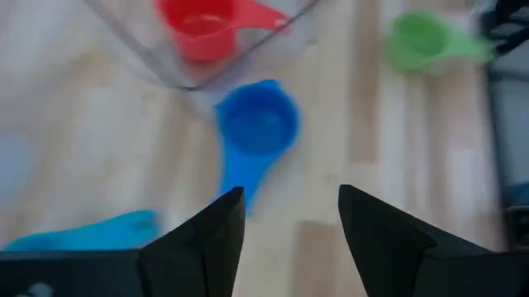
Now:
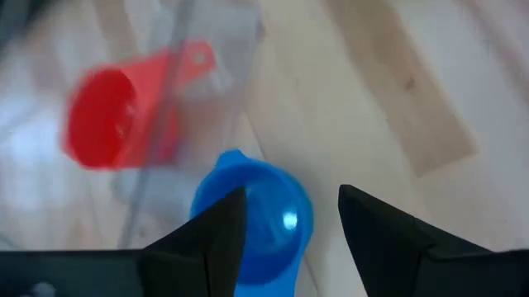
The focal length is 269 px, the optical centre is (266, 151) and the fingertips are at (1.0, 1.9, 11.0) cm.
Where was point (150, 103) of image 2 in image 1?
[245, 26]
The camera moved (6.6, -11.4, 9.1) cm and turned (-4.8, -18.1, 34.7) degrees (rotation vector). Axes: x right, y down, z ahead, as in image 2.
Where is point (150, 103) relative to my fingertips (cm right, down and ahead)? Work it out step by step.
Match in image 1: (245, 26)
Lens distortion: small
With the camera's turn undone = (245, 26) rotated by (4.8, 18.1, -34.7) degrees = (250, 12)
Parallax in x = 250 - 150 = 100 px
Pixels from centre = 250 - 266 = -16 px
Depth = (focal length · move right - pixels from centre · move ahead) / parallax = (269 · 6.6 - (-16) · 9.1) / 100 = (1775.4 - (-145.6)) / 100 = 1921 / 100 = 19.2 cm
Right of the camera = (x - centre x) · depth / focal length = (150 - 266) · 19.2 / 269 = -8.3 cm
Down from the camera = (y - centre y) · depth / focal length = (103 - 151) · 19.2 / 269 = -3.4 cm
From the fingertips = (right, down, depth) - fingertips = (-8.3, -3.4, 19.2) - (1.0, 1.9, 11.0) = (-9.3, -5.3, 8.2) cm
If I closed now, would that point be between the fingertips? no
